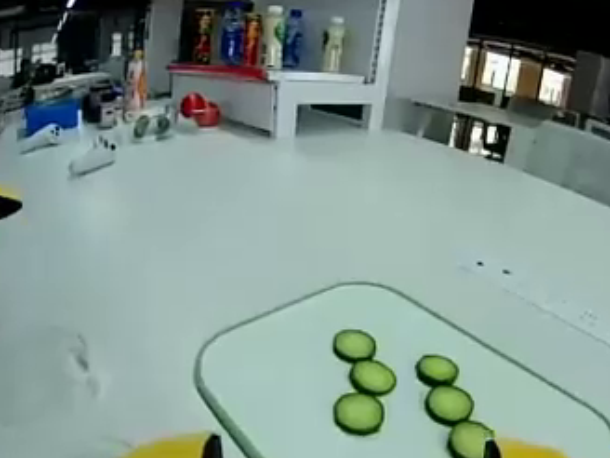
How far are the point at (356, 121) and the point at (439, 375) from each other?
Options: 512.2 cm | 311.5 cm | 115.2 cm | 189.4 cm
115.2 cm
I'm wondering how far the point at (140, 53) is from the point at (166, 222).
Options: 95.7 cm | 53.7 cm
95.7 cm
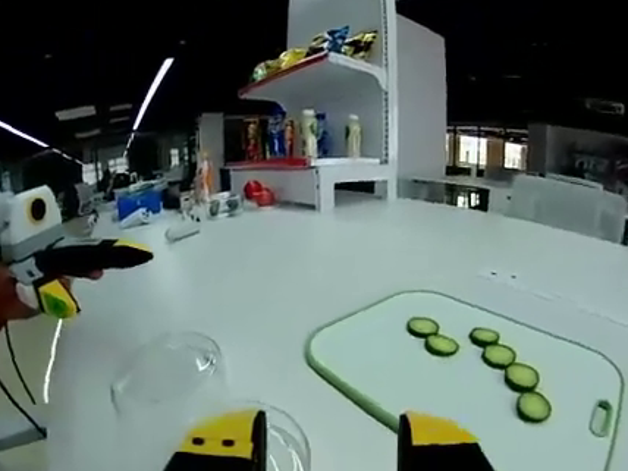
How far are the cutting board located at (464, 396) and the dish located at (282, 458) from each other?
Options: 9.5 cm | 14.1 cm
14.1 cm
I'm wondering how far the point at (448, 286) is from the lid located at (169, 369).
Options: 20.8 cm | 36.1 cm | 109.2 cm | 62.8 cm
36.1 cm
